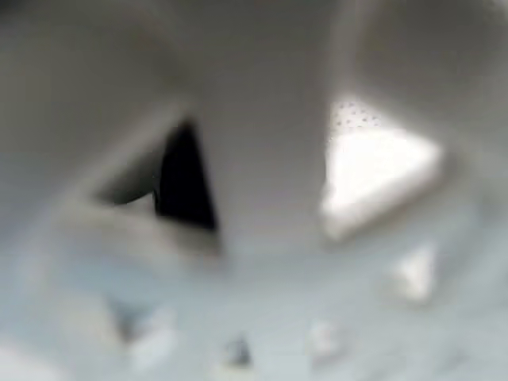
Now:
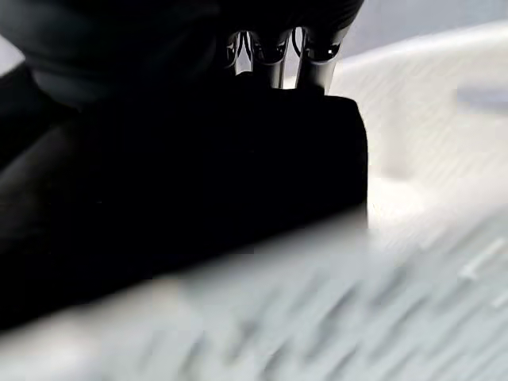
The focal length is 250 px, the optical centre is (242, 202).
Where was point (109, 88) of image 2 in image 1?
on the gripper
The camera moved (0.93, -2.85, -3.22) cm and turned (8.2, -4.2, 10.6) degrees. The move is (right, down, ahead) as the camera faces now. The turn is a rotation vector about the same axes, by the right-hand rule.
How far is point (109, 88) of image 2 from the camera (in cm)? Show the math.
Same point in image 1: it moves with the camera, so can't triangulate
Depth by eye ≈ 4.8 cm
